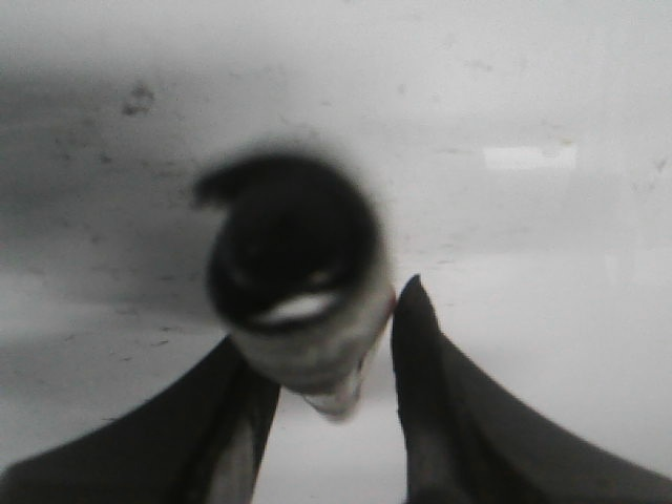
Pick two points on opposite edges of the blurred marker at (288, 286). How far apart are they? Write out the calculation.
Actual size ≈ 4.4 cm
Opposite edges: (210, 298), (390, 272)
Size in the image = √((390 - 210)² + (298 - 272)²) = 182 px
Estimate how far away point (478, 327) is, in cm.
15.2
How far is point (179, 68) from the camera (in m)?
0.09
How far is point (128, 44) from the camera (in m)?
0.08
